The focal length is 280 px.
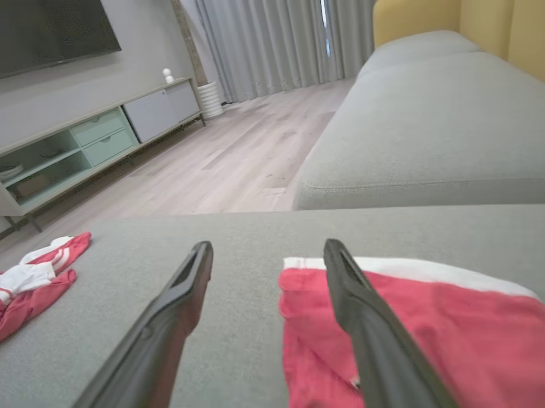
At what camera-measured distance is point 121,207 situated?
165.7 centimetres

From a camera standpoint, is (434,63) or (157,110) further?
(157,110)

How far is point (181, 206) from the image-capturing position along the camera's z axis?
1.434 metres

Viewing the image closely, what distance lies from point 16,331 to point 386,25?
2.762 m

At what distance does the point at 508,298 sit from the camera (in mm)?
159

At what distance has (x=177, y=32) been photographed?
10.346 feet

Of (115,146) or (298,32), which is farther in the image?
(298,32)

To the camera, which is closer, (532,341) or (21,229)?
(532,341)

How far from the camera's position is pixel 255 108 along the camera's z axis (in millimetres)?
3147

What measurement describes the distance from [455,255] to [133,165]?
2.587m

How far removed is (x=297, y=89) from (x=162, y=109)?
5.450ft

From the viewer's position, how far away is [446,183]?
1.506ft

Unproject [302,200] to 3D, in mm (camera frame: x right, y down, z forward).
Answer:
(61, -6, 577)

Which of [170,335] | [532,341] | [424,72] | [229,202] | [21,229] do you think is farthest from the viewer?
[21,229]

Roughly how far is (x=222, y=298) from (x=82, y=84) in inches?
104.61

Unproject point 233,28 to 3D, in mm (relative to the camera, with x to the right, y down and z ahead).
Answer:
(-472, -2085, 3456)

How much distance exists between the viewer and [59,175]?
6.470ft

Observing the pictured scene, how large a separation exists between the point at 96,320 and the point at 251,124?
2.441 m

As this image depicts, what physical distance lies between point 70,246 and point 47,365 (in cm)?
26.5

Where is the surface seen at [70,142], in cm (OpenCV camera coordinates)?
(-137.1, -41.9, 186.8)

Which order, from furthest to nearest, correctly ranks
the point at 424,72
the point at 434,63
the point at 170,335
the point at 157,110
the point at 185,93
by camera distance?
the point at 185,93 → the point at 157,110 → the point at 434,63 → the point at 424,72 → the point at 170,335

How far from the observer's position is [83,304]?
32.7 cm

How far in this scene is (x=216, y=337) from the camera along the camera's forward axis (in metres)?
0.235
